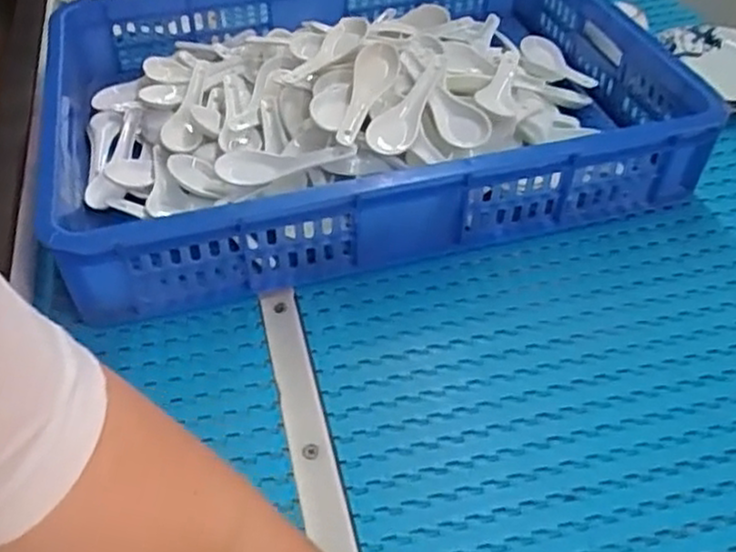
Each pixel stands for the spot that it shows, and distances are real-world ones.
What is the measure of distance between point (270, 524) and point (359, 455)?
24.0 cm

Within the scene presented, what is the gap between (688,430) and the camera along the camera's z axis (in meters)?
0.546

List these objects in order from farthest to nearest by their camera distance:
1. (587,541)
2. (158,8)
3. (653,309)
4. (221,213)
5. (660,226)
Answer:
(158,8)
(660,226)
(653,309)
(221,213)
(587,541)

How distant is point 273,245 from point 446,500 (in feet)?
0.779

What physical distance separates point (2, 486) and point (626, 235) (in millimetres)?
581

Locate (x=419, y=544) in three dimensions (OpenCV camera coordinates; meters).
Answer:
(0.033, 0.171, 0.487)

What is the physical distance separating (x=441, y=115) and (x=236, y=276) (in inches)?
9.49

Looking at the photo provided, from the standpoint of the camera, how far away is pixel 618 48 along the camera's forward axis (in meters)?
0.750

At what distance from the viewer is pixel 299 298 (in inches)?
24.52

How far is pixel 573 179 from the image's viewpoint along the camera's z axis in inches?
25.84

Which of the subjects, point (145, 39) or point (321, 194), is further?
point (145, 39)

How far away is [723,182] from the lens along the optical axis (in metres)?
0.725

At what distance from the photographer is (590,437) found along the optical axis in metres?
0.540

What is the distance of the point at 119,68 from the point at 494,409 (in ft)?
1.916

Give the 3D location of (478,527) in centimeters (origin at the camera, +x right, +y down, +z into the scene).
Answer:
(7.2, 16.3, 49.6)

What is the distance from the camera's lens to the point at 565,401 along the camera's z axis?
1.835 feet

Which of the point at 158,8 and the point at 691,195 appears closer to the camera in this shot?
the point at 691,195

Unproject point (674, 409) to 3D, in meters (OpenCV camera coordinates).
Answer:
(0.223, 0.096, 0.556)

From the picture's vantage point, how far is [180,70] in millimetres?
776

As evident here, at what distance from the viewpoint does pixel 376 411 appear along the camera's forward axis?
0.551 m

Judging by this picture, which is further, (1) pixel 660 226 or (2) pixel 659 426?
(1) pixel 660 226

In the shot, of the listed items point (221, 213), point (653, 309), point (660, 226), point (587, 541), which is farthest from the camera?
point (660, 226)

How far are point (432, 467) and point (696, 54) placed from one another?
2.040 ft
